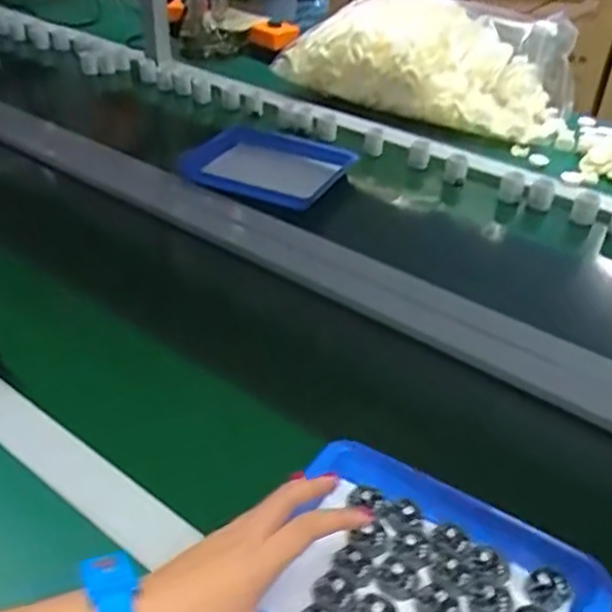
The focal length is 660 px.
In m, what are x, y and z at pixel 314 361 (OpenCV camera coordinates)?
(0.025, 0.164, 1.952)

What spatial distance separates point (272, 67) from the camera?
110.4cm

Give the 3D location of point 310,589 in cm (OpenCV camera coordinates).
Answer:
(0.3, 18.7, 43.5)

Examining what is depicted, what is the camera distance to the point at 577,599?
0.439 metres

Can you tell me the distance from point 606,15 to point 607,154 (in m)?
1.769

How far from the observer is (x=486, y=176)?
3.078 feet

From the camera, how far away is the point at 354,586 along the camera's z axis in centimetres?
43.6

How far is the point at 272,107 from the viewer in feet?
3.567

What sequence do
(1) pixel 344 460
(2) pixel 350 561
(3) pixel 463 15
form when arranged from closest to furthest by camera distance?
(2) pixel 350 561 < (1) pixel 344 460 < (3) pixel 463 15

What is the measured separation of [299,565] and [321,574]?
1.6 centimetres

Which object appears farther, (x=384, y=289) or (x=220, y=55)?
(x=220, y=55)

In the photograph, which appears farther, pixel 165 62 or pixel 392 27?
pixel 165 62

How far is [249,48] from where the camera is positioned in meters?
1.261

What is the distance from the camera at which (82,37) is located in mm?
1214

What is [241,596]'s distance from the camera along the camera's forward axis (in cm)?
37.3

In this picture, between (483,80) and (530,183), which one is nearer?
(530,183)

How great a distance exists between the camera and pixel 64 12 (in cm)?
136.0

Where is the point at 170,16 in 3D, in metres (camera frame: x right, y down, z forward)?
(-0.274, -0.585, 1.322)

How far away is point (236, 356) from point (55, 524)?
1.489 meters

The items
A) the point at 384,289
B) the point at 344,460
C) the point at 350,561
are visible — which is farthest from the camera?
the point at 384,289

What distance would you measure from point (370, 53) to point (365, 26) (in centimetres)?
4.1

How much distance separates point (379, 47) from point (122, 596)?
90.5 cm

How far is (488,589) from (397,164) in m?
0.671
